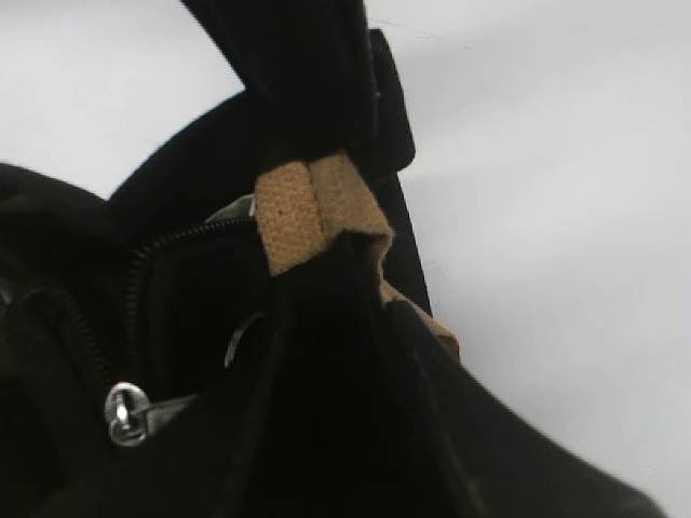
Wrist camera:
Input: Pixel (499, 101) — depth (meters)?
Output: 0.365 m
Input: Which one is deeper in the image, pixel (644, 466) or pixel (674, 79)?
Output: pixel (674, 79)
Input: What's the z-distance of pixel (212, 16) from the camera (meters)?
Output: 0.102 m
